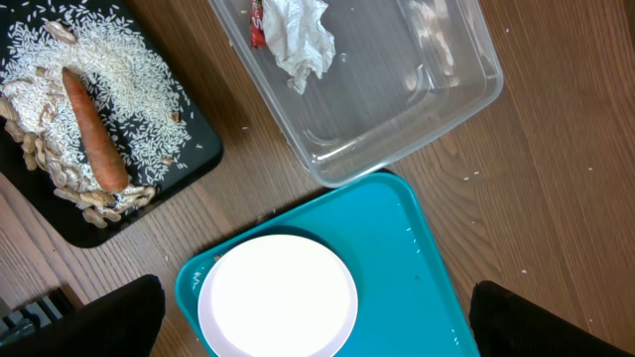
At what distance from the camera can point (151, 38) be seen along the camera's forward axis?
32.4 cm

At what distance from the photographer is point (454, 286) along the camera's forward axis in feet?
1.41

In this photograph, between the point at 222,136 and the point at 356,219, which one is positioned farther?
the point at 356,219

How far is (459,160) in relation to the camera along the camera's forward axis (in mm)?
396

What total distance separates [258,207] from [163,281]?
0.14 metres

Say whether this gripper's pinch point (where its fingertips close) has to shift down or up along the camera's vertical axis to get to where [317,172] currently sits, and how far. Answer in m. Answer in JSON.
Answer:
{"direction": "up", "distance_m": 0.042}

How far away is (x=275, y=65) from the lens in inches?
13.46

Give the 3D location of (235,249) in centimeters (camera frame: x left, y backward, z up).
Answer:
(9.2, -35.4, -7.7)

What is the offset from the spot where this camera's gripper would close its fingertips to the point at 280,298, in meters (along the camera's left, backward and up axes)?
(0.045, -0.288, -0.108)

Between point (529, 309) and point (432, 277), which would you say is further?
point (432, 277)

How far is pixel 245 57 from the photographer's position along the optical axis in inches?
12.90

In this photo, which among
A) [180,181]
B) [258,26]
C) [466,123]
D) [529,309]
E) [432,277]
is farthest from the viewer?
[432,277]

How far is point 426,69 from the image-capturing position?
367 mm

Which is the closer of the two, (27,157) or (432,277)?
(27,157)

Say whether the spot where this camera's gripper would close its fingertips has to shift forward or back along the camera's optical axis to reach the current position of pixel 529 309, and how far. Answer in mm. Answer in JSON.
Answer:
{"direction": "back", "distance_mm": 22}

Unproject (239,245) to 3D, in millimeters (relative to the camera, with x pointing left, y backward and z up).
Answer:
(87, -354, -72)

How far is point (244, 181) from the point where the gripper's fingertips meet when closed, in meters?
0.28

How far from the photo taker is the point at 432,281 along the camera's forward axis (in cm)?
41.9

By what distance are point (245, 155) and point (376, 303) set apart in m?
0.25

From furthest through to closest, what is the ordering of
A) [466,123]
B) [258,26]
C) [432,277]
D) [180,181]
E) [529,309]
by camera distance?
1. [432,277]
2. [466,123]
3. [180,181]
4. [258,26]
5. [529,309]

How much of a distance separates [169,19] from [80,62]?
9.5cm

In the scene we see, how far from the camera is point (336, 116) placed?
0.36m

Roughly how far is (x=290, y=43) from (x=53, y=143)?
10.17 inches

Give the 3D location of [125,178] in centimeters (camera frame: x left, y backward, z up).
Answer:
(19.7, -32.5, 0.2)

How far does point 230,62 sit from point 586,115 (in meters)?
0.44

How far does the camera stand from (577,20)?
381mm

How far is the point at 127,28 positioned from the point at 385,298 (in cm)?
42.0
